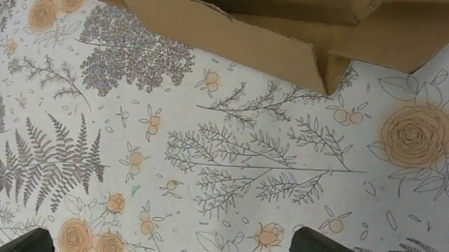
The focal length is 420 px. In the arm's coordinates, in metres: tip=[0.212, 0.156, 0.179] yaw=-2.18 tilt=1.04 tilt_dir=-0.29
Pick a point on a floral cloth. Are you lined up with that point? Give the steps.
Floral cloth: at (42, 117)
Going straight down, the gripper lands at: (289, 229)
Offset right in the picture ≈ -0.244 m
Offset up in the picture ≈ 0.112 m
Picture right, in the arm's axes = (cos(yaw), sin(yaw)) = (cos(-2.18), sin(-2.18)) = (-0.572, -0.820)
Picture up, in the arm's axes = (-sin(yaw), cos(yaw)) = (0.820, -0.572)
Move = offset right * picture right + offset up * picture up = -0.244 * (-0.572, -0.820) + 0.112 * (0.820, -0.572) = (0.231, 0.136) m
Target = tip + move = (0.212, 0.156) + (0.231, 0.136) = (0.443, 0.292) m
Distance to move = sqrt(0.231^2 + 0.136^2) = 0.268 m
Lined up (within 0.02 m)? 0.268 >= 0.02, so no
